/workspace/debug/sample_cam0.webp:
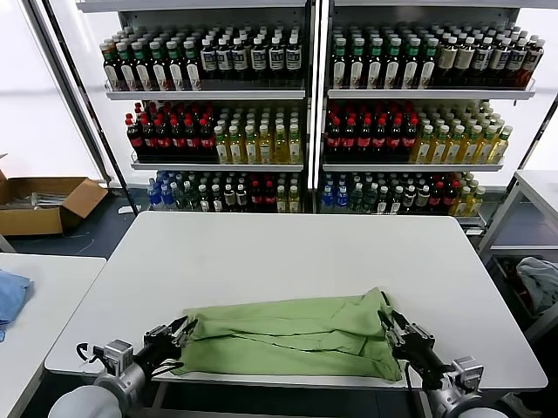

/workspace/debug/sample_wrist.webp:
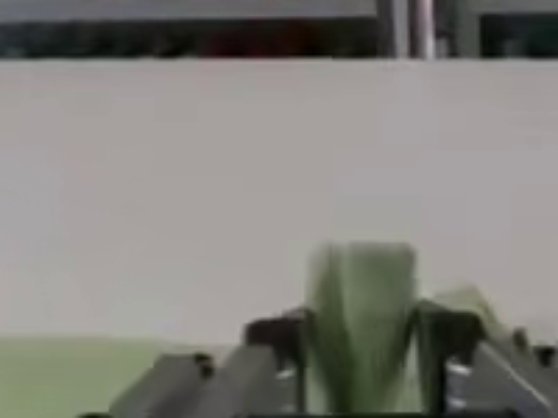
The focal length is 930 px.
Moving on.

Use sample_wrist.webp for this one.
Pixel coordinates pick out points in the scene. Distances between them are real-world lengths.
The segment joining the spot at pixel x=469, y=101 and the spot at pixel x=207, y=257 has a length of 22 centimetres.
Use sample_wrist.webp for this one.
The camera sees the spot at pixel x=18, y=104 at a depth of 67 centimetres.
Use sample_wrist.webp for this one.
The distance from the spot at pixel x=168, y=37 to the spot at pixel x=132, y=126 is 88 centimetres.
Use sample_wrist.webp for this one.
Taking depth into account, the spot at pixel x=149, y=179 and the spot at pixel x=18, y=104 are 18 centimetres apart.
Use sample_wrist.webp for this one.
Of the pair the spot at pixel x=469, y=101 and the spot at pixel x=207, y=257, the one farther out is the spot at pixel x=469, y=101.
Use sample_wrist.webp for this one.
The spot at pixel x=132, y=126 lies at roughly 61 centimetres from the camera.
